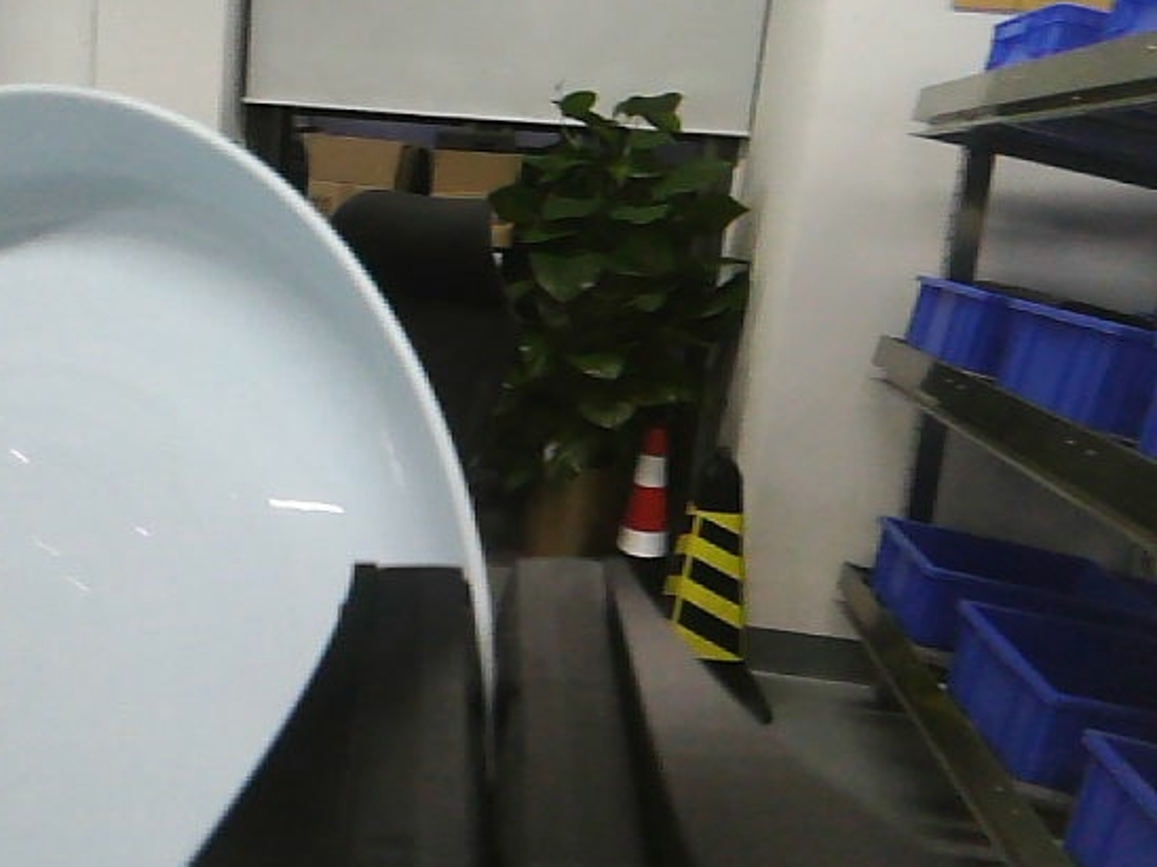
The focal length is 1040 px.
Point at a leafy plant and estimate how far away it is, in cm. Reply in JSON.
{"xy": [619, 298], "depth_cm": 270.2}
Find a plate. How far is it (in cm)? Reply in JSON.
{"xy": [62, 511], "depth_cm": 16.4}
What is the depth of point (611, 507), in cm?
289.6
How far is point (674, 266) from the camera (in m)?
2.645
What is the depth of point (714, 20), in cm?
301.1
